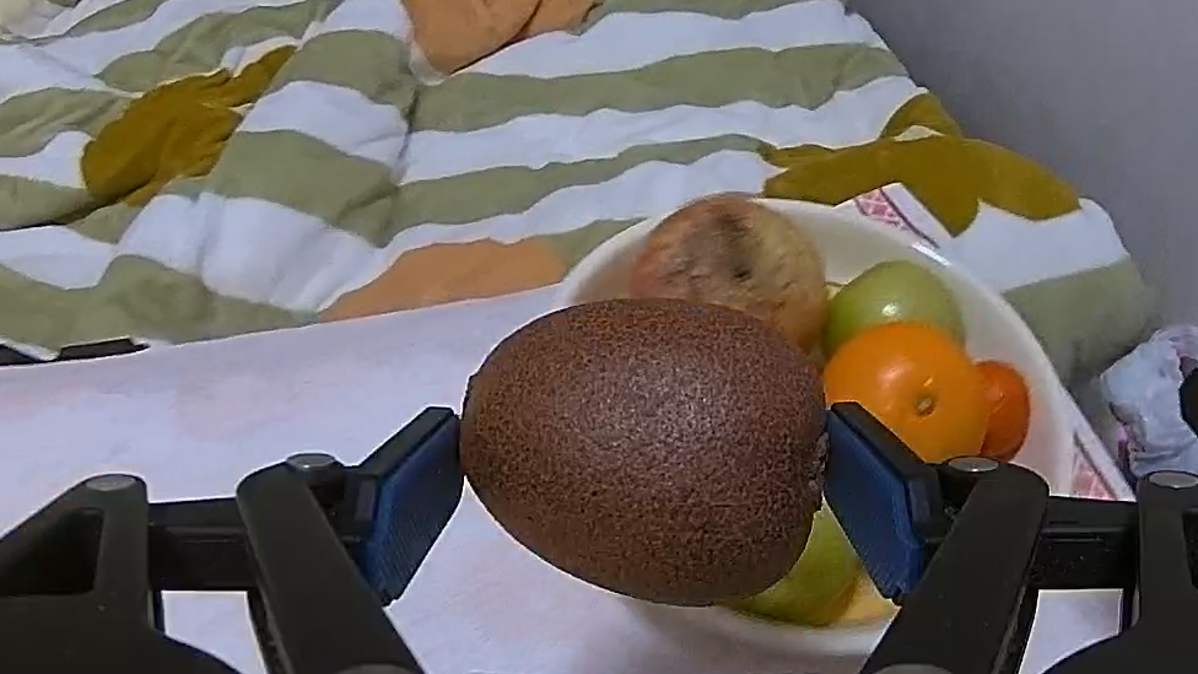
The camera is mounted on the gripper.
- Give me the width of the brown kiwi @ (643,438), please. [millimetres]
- 58mm
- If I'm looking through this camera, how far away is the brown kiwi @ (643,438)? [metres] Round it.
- 0.13m
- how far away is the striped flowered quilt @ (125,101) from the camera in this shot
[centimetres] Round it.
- 72cm
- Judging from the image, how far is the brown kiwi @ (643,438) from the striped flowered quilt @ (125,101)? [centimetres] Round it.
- 75cm
